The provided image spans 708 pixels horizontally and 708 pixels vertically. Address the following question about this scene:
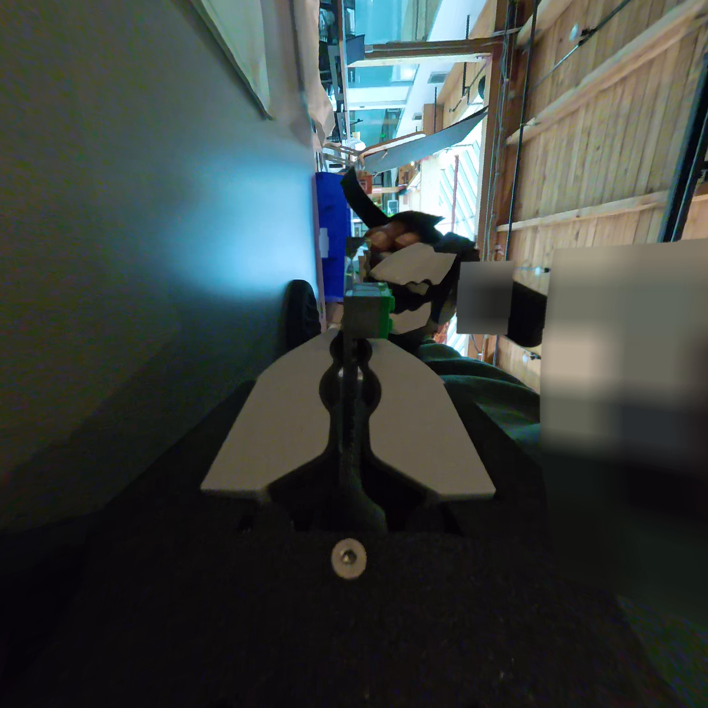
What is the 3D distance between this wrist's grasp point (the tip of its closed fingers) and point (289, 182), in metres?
0.304

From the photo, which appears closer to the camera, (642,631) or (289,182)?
(642,631)

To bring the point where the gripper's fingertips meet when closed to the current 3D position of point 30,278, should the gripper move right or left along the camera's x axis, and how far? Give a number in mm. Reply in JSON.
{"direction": "left", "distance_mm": 74}

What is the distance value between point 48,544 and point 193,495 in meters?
0.041

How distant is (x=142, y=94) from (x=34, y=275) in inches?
3.35

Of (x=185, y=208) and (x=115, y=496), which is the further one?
(x=185, y=208)

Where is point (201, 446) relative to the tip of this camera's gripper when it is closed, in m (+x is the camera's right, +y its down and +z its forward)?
(-0.036, 0.032, -0.071)

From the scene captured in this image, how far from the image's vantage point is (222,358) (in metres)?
0.163

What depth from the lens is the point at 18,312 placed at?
0.218 ft

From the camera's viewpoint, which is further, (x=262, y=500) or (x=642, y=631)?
(x=642, y=631)

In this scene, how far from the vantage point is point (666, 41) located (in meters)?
2.386

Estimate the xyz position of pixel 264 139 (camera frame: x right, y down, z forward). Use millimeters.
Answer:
(-79, -188, 261)

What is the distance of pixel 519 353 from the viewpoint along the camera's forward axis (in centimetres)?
461.6

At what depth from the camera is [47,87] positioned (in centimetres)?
7.4

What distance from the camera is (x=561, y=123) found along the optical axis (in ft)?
12.080

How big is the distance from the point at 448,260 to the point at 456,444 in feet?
0.655

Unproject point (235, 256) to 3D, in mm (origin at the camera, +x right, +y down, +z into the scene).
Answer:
(-75, -61, 188)

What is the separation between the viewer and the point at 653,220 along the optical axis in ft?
8.646

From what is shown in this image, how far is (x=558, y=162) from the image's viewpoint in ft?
12.335

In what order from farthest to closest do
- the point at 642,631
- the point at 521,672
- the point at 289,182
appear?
the point at 289,182 → the point at 642,631 → the point at 521,672

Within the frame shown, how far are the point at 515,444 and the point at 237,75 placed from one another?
27.4 centimetres

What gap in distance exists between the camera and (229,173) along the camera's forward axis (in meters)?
0.183

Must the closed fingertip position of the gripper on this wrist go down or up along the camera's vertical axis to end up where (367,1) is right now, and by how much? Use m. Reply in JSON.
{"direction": "up", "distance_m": 4.963}

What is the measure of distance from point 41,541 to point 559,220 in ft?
15.140

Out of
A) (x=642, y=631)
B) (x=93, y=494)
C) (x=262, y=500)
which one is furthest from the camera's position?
(x=642, y=631)

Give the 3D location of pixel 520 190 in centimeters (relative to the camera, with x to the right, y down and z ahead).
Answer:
(255.6, -250.0, 455.0)

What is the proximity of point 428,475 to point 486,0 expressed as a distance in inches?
288.60
